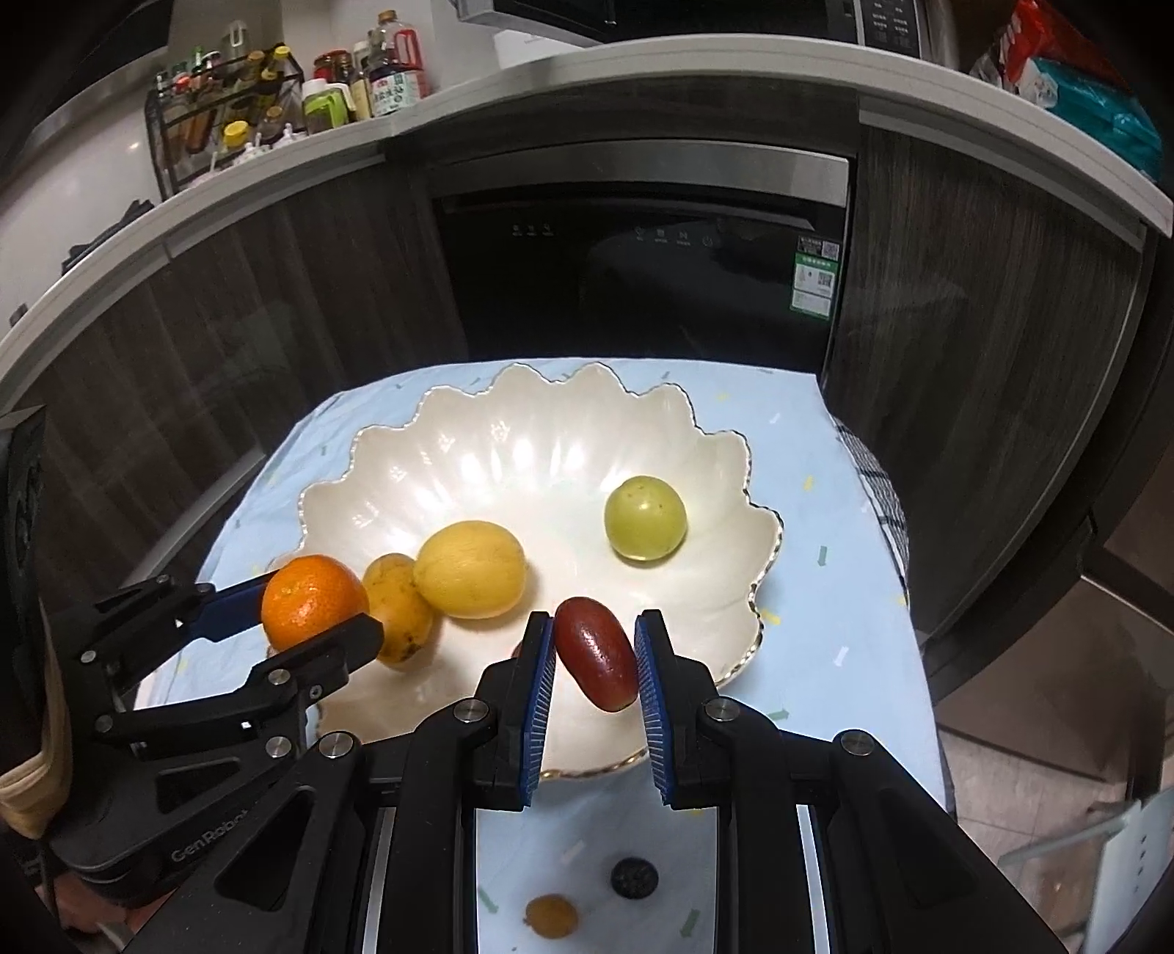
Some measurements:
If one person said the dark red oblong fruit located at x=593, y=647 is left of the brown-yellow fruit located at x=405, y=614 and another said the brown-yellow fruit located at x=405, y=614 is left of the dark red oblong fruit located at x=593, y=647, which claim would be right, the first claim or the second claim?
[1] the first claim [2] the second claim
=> 2
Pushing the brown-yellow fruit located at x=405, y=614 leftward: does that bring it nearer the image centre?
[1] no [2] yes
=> 1
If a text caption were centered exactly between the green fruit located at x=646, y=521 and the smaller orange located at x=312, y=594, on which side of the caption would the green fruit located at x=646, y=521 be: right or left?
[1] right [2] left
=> 1
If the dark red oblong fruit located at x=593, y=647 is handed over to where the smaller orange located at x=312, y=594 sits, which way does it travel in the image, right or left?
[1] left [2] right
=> 1
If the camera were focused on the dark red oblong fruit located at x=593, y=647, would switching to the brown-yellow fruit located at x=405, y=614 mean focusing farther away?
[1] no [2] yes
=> 2
